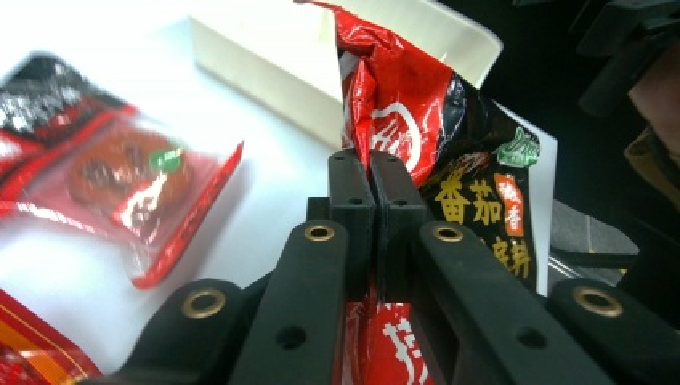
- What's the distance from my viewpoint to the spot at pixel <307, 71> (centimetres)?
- I'd estimate 34.6 centimetres.
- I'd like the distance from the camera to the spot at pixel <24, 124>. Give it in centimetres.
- It's roughly 20.4 centimetres from the lens.
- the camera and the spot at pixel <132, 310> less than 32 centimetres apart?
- Yes
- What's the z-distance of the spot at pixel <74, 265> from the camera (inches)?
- Close to 6.9 inches.
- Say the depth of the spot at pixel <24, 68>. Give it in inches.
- Approximately 8.5 inches.
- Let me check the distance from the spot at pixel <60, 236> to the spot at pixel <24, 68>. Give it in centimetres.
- Roughly 11.8 centimetres.
